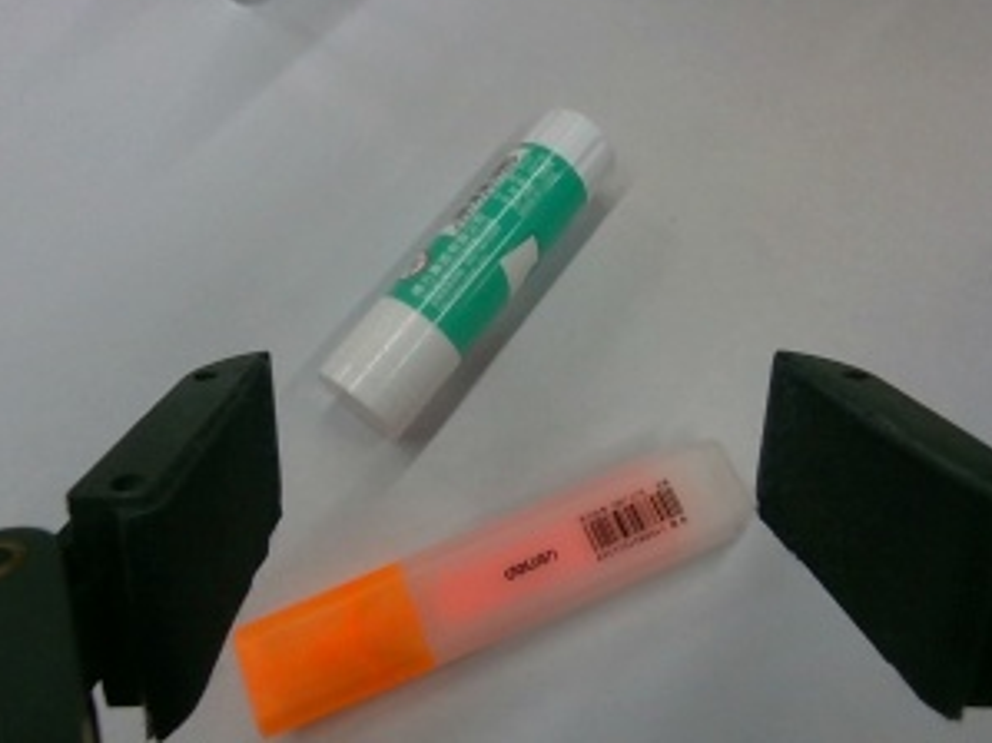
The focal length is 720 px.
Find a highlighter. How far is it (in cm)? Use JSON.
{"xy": [489, 585], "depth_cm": 15.7}
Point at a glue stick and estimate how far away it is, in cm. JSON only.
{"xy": [472, 260], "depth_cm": 17.5}
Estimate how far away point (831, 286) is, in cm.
19.7
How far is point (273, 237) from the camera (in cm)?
20.7
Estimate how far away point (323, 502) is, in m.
0.180
